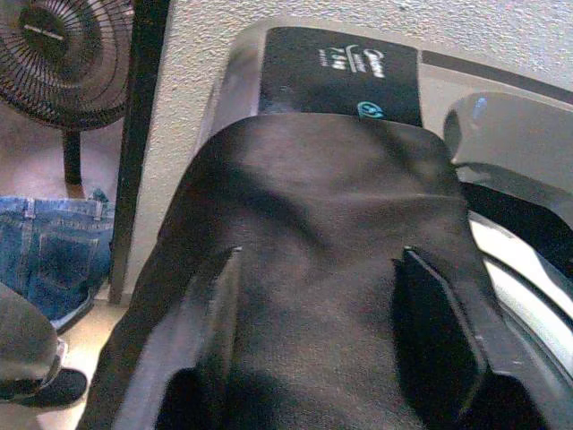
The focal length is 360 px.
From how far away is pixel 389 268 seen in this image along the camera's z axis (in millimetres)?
116

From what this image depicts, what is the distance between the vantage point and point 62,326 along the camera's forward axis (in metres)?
0.760

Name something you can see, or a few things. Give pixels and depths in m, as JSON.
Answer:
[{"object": "garment", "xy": [313, 233], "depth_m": 0.123}, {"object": "fan", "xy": [62, 54], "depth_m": 0.572}, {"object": "black control panel", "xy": [340, 75], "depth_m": 0.203}]

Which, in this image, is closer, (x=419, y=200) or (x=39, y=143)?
(x=419, y=200)

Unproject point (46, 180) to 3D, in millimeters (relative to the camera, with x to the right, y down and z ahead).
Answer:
(-575, -73, 856)

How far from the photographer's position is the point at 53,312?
751 millimetres

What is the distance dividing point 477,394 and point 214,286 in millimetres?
59

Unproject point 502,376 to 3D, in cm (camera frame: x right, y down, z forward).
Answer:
(3.7, 2.9, 6.3)

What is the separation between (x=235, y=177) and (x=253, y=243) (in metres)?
0.033

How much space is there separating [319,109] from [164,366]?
0.148 metres

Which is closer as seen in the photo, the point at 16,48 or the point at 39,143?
the point at 16,48

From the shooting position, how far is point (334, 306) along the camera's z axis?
0.347 feet

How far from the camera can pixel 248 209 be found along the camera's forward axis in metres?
0.130

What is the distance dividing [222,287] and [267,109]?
0.114 metres

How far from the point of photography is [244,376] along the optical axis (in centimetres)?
9.2

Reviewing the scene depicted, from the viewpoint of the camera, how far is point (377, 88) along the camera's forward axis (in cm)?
20.5

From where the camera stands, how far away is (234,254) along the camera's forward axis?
0.106m

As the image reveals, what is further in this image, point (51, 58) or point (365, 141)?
point (51, 58)
